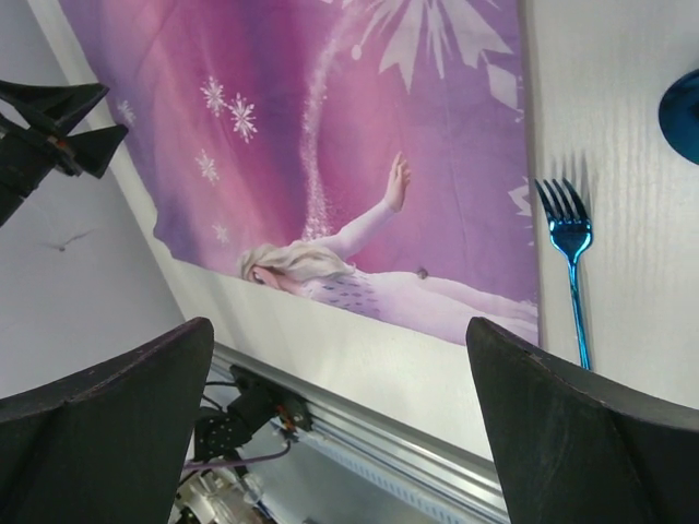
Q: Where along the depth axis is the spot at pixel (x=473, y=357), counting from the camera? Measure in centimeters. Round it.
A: 14 cm
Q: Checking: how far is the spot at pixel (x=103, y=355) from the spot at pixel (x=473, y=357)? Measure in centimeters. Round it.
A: 85 cm
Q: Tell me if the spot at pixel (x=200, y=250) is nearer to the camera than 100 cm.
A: yes
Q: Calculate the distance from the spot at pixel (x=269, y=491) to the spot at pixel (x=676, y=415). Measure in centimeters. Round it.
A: 114 cm
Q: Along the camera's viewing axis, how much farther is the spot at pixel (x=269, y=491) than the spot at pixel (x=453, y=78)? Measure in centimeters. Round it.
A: 79 cm
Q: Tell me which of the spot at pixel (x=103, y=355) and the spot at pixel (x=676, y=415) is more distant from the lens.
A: the spot at pixel (x=103, y=355)
